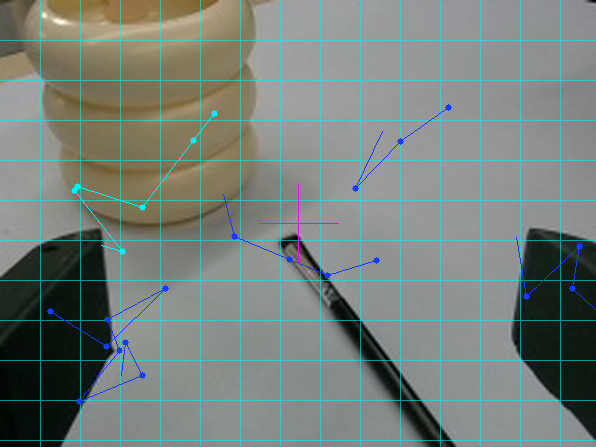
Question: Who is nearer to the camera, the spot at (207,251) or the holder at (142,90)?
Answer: The holder at (142,90).

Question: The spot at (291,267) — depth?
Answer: 9.8 inches.

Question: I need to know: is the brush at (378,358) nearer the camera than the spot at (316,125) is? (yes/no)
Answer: Yes.

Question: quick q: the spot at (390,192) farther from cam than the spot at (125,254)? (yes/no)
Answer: Yes.

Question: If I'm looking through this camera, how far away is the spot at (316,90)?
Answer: 15.2 inches.

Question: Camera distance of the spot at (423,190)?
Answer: 11.8 inches.

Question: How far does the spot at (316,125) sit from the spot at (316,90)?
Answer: 2.0 inches.

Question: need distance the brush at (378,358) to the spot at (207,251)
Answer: 3.7 inches.

